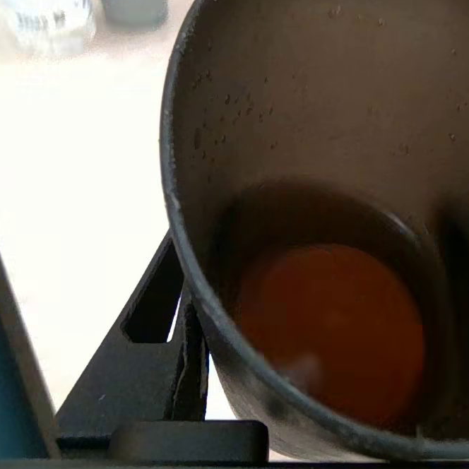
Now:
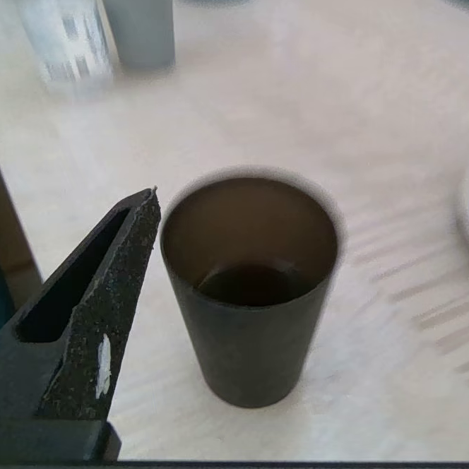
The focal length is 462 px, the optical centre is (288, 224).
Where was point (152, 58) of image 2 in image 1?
[141, 14]
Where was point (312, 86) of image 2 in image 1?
hidden
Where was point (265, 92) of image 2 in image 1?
hidden
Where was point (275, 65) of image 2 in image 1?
hidden
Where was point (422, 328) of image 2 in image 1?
hidden
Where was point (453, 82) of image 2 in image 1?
out of view
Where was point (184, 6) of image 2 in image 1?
out of view
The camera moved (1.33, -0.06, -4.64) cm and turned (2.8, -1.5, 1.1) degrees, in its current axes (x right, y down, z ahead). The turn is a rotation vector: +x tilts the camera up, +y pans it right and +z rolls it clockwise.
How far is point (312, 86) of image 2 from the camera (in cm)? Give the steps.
Same point in image 1: hidden, so can't triangulate
Depth ~ 51.3 cm
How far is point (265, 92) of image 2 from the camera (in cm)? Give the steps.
Same point in image 1: hidden, so can't triangulate
Depth ~ 50.1 cm
